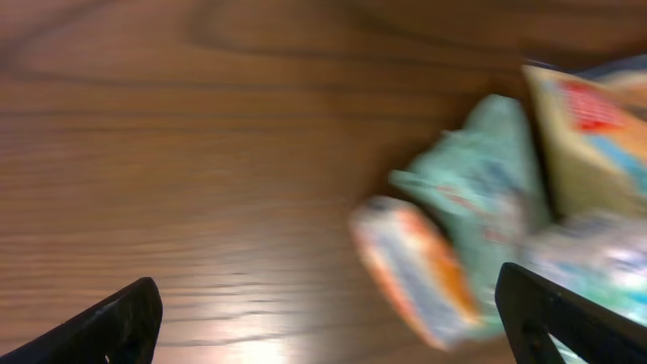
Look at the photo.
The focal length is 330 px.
(1) Question for the scene: gripper goes 4.6 cm ahead in its facing direction — is the packet at [402, 247] still beyond it?
Solution: yep
(2) Lateral offset, tool tip to the packet at [402, 247]? A rough figure will do.
Solution: 4 cm right to line up with the packet at [402, 247].
